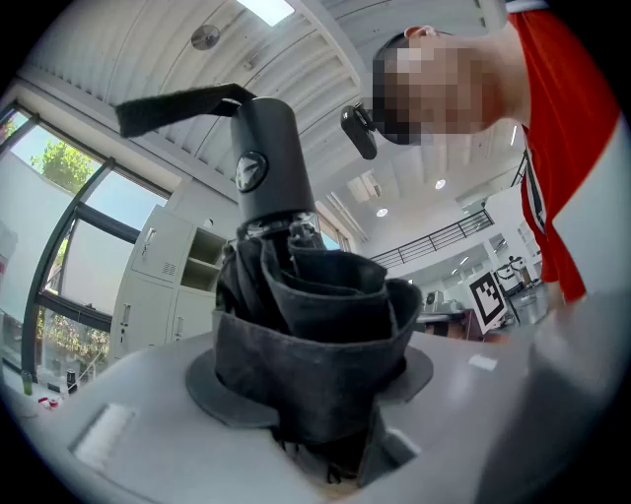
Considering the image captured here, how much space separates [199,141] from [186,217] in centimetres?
86.7

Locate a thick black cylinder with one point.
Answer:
(266, 157)

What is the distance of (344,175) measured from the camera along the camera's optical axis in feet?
5.832

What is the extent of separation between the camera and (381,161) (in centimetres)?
162.6

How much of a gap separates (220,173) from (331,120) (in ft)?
4.804

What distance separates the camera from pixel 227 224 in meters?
1.618

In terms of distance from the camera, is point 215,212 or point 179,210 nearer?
point 179,210

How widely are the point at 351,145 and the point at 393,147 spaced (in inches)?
20.45

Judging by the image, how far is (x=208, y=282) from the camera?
1.076 m

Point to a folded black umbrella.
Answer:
(295, 335)

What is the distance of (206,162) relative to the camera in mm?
1418

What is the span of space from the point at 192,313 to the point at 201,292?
5.28 inches

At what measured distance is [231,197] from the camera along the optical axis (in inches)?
66.54

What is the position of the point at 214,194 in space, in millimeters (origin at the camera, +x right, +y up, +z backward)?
(-1225, 686, -1559)

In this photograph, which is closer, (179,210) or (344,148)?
(179,210)

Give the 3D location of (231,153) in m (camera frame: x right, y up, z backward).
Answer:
(-0.959, 1.122, -1.401)

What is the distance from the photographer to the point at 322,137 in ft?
4.747

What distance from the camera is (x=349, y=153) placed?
63.50 inches

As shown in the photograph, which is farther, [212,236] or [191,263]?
[212,236]
